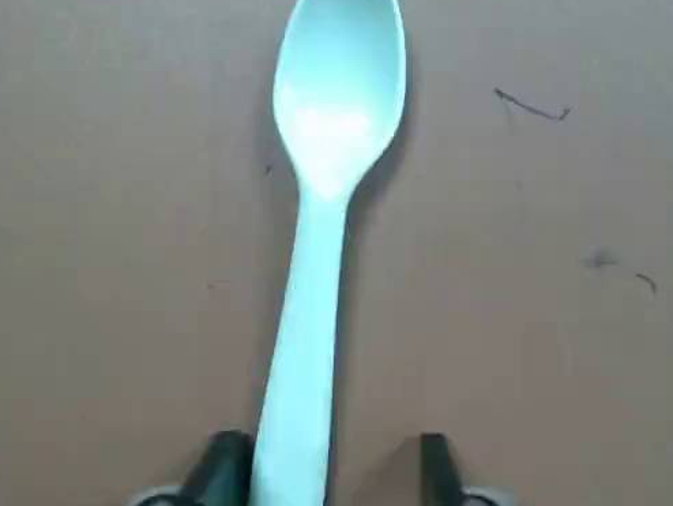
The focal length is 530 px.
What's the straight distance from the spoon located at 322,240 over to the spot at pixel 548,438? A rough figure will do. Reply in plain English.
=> The distance is about 3in.
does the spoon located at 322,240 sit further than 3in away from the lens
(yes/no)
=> Yes
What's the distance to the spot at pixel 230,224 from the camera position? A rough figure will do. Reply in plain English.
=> The camera is 6in from the spot at pixel 230,224.
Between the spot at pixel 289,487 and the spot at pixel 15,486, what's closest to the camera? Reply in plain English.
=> That's the spot at pixel 289,487.
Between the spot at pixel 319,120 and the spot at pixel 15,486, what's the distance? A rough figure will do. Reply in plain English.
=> 6in
